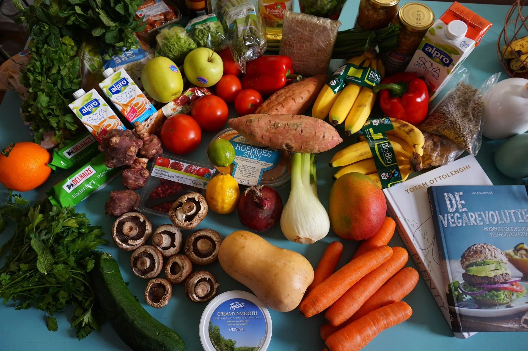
the alpro soya unsweetened carton at (447, 46) depth (from camera): 61.9 centimetres
depth at the cookbook with white cover at (421, 219): 64.2 centimetres
the fresh cilantro bunch at (51, 88) camera depth: 63.7 centimetres
the bunch of bananas at (399, 143) camera distance: 68.6 centimetres
depth of the spot at pixel (395, 110): 69.2 centimetres
